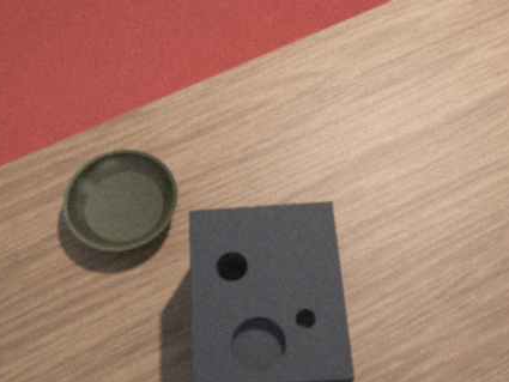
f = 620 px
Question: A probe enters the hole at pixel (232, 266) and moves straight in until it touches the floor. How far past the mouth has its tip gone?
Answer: about 1.9 centimeters

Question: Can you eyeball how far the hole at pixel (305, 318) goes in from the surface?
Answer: about 0.8 centimeters

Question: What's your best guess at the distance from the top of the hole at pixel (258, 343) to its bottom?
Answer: about 0.6 centimeters

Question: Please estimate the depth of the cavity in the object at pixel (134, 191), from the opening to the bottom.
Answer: about 1.1 centimeters

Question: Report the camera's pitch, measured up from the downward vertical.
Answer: about 29°

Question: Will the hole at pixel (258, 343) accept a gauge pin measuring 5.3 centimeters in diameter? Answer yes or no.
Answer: no

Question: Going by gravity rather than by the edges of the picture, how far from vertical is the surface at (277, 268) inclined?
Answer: about 90°

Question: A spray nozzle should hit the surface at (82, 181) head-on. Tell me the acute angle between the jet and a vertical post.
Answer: about 52°

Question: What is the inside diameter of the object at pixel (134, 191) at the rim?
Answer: about 6.9 centimeters

